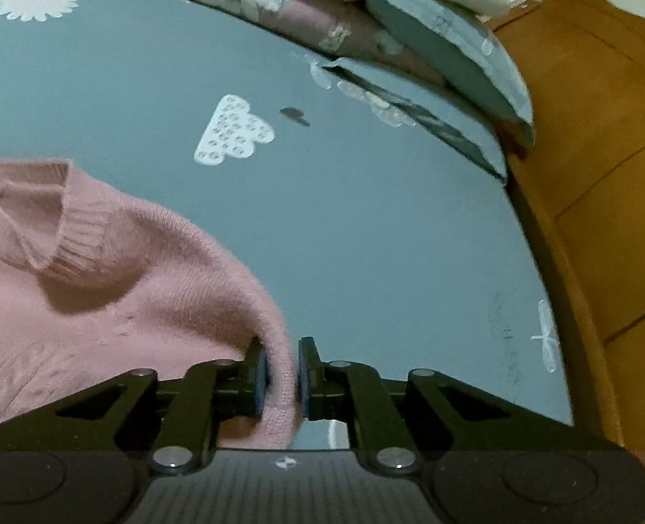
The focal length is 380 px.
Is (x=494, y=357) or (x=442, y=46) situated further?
(x=442, y=46)

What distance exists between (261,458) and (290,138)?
0.395 metres

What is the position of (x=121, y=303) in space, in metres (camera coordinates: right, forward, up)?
(-0.096, 0.164, -0.020)

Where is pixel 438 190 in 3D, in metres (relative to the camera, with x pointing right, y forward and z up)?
(0.172, 0.536, 0.104)

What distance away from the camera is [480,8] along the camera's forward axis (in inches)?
21.08

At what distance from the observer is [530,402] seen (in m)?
0.376

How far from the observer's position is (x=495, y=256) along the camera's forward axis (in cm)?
51.7

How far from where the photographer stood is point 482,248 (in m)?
0.509

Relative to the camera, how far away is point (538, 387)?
401mm

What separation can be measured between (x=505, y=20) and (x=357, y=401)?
54.24 inches

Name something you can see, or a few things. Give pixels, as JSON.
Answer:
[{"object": "wooden headboard", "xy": [614, 195]}]

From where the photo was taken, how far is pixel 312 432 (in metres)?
0.216

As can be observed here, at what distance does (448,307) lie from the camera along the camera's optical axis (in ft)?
1.274

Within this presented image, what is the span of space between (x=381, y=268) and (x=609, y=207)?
17.64 inches

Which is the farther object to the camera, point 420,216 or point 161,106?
point 420,216

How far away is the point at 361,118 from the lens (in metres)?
0.544

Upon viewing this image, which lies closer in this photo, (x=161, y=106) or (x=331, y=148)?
(x=161, y=106)

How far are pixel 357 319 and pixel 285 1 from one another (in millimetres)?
589
